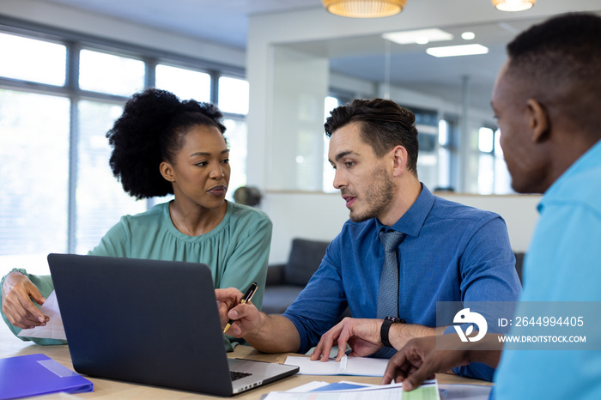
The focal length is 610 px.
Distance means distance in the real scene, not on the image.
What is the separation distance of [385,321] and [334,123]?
2.10 ft

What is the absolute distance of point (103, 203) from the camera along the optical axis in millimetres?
5875

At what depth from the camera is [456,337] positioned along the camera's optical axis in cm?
116

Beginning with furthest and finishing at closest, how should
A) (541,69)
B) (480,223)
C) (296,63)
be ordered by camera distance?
(296,63) > (480,223) > (541,69)

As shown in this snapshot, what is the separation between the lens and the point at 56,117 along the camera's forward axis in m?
5.48

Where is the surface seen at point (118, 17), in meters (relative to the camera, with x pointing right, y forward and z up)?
(-1.74, 5.77, 1.74)

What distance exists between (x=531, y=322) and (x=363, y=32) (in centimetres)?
451

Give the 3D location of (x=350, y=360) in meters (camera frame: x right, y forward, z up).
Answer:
(0.12, 1.47, -0.39)

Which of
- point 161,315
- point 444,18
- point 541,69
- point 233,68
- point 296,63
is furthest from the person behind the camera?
point 233,68

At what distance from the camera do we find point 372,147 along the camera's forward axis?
176 centimetres

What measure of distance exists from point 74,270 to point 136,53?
17.3 ft

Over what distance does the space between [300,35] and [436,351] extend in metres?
4.49

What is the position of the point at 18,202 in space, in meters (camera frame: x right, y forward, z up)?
(-2.41, 5.20, -0.02)

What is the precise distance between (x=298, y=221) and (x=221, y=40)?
258 cm

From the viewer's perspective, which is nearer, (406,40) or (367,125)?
(367,125)

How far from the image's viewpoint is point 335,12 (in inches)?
149

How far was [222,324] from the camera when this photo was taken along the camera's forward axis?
4.85 ft

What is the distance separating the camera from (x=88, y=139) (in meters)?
5.74

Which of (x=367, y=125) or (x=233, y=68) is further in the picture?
(x=233, y=68)

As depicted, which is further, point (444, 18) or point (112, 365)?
point (444, 18)

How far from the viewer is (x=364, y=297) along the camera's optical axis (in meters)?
1.73

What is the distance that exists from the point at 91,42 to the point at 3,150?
1.34 m

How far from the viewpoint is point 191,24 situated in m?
6.00
